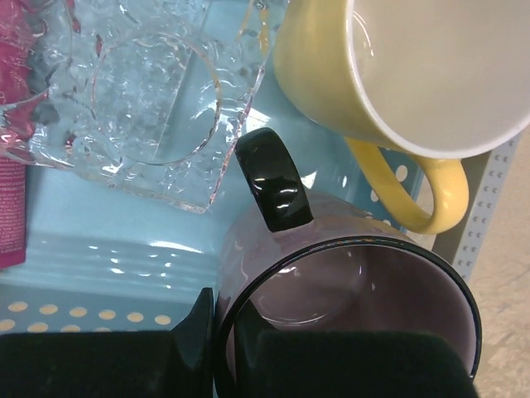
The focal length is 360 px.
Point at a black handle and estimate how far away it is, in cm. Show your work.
Location: (270, 172)
Endpoints: (253, 131), (293, 227)
Size in pixels = sqrt((293 - 253)^2 + (227 - 131)^2) = 104 px
Actual size: about 3.3 cm
Distance = focal length * actual size / size in pixels = 360 * 3.3 / 104 = 11.4 cm
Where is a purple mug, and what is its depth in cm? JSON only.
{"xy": [331, 273], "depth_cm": 16.5}
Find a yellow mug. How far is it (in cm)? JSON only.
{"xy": [426, 94], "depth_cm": 15.5}
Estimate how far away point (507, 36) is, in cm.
12.6
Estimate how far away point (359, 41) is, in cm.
20.1
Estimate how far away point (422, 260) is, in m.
0.112
